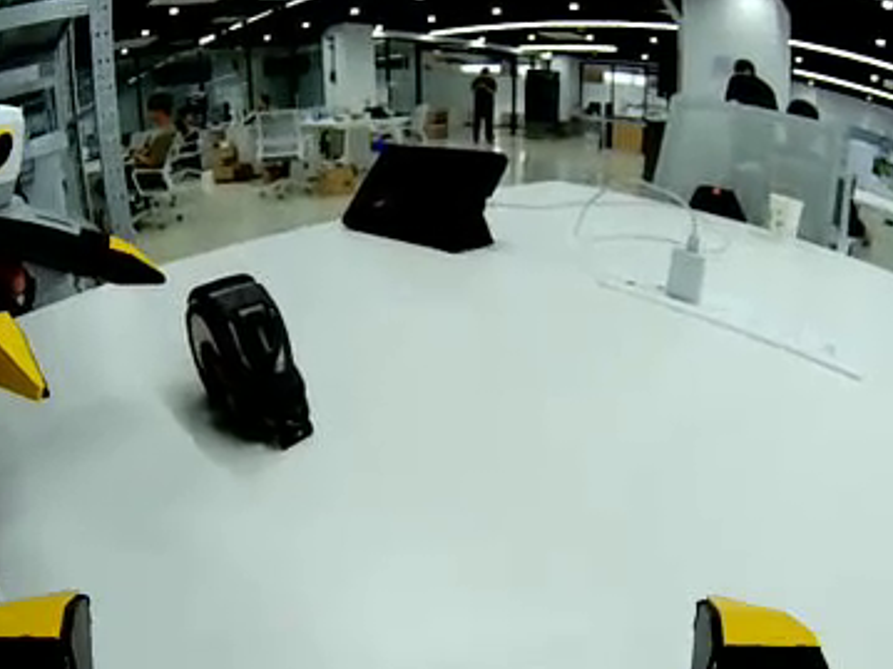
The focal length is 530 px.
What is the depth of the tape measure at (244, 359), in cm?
32.0
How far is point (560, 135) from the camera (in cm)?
505.2
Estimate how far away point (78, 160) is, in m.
1.303
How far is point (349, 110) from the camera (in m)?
5.192
